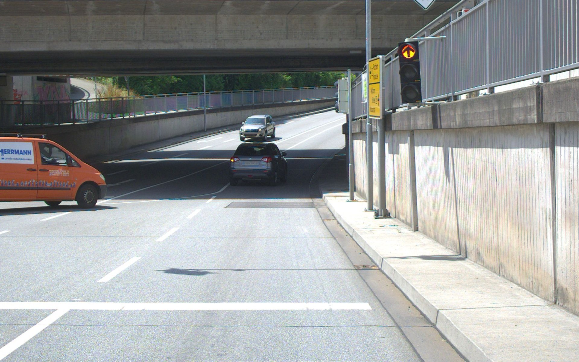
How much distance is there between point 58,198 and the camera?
26685 millimetres

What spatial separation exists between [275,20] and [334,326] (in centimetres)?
2797

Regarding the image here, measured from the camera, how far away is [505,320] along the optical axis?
862 cm

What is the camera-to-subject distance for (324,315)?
9.93 m

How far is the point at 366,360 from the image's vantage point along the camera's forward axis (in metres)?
7.78

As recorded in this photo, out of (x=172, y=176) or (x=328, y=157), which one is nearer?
(x=172, y=176)

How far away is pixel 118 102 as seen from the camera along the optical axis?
60.2 meters

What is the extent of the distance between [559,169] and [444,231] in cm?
731

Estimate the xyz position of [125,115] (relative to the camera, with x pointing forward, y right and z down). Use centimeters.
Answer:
(6277, -987, -371)

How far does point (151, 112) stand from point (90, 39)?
32.2 metres

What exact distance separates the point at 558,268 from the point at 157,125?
59.6 m

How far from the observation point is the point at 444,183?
630 inches

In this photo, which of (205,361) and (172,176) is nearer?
(205,361)

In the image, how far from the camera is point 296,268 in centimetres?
1396

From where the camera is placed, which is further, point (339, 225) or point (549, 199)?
point (339, 225)

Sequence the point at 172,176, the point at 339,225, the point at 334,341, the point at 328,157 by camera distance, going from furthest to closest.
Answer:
the point at 328,157 → the point at 172,176 → the point at 339,225 → the point at 334,341

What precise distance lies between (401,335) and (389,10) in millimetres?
28853

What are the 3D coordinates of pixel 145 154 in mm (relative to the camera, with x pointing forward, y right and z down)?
(58285, -8011, -1264)

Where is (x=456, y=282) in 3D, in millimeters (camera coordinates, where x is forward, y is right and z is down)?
(11152, 1818, 1123)

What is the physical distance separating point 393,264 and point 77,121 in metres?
42.1

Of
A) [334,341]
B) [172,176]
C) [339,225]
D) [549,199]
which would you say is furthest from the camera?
[172,176]

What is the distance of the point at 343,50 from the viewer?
4109 cm

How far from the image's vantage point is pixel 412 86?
2000 centimetres
